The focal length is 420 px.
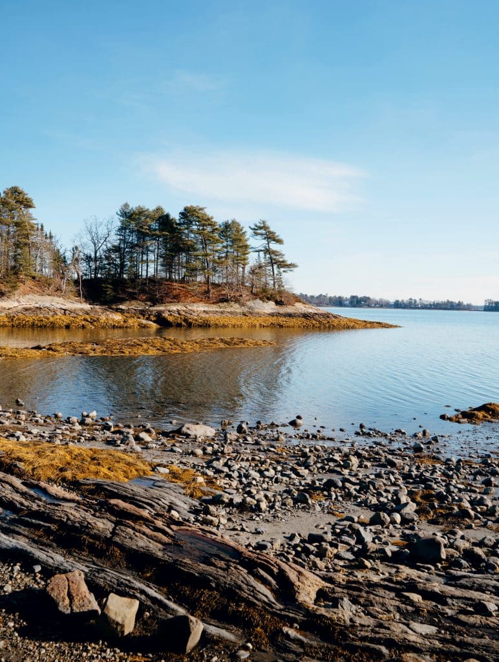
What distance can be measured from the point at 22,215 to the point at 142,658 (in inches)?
3454

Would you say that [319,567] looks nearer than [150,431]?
Yes

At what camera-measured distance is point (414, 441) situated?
18.2 m

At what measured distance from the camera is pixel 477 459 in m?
16.0

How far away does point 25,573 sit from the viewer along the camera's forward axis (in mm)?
7324

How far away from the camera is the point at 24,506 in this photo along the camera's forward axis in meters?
9.05

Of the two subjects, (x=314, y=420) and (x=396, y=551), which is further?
(x=314, y=420)

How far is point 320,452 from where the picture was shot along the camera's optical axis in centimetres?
1605

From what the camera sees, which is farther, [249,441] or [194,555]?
[249,441]

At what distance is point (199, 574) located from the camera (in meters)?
7.11

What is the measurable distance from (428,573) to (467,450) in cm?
1107

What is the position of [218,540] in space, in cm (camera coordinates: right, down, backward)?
(-60, 398, -807)

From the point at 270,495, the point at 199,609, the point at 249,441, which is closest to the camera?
the point at 199,609

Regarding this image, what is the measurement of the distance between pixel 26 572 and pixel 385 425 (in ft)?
56.1

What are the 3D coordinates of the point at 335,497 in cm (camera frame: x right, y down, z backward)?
(236, 455, -1159)

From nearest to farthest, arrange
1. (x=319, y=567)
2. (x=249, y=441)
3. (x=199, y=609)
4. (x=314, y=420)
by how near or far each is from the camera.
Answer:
(x=199, y=609), (x=319, y=567), (x=249, y=441), (x=314, y=420)

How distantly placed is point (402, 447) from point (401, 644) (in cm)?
1213

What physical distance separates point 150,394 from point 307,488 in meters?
15.1

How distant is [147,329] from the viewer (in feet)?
217

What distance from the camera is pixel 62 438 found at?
16.1 m

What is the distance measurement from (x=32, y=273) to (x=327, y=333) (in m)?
53.9

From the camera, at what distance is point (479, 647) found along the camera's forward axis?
19.2 feet

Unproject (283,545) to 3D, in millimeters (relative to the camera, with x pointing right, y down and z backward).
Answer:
(698, 4410, -8727)
